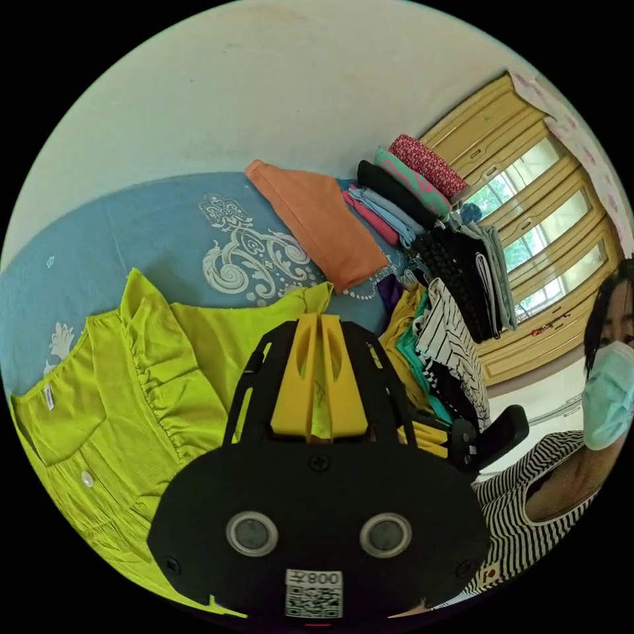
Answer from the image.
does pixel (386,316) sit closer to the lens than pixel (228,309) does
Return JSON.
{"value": false}
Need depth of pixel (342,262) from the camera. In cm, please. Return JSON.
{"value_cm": 40.0}
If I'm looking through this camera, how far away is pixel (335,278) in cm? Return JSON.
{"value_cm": 39.2}
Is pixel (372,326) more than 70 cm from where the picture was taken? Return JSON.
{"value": false}
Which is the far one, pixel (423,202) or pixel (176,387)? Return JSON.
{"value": "pixel (423,202)"}
